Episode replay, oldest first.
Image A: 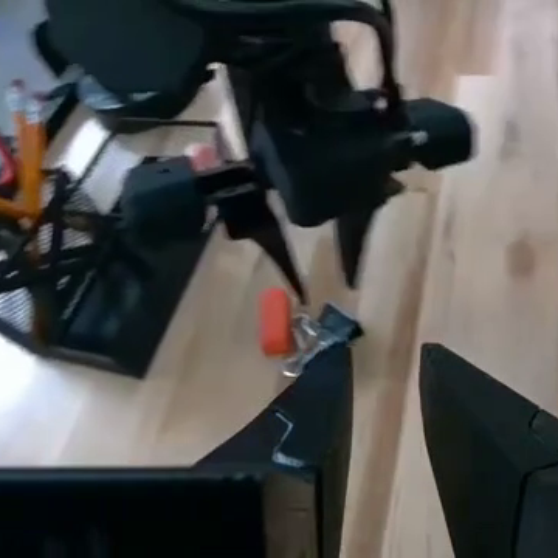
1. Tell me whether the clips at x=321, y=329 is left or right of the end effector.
Left.
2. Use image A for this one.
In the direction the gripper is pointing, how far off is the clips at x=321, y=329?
Approximately 205 mm.
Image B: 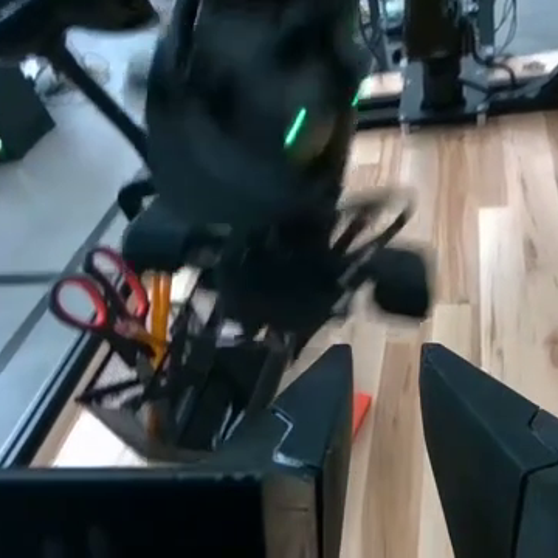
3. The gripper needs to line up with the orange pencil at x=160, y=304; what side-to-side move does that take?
Left 168 mm.
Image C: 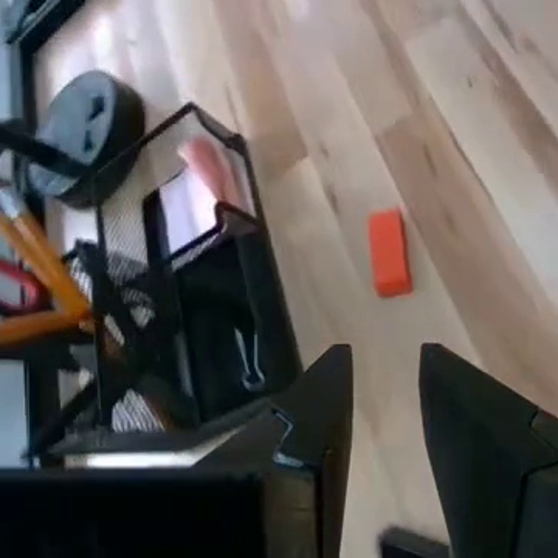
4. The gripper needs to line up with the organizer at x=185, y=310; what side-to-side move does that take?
Left 114 mm.
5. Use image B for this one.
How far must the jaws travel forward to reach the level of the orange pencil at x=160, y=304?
Approximately 288 mm.
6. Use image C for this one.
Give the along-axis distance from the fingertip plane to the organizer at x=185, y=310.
Approximately 194 mm.
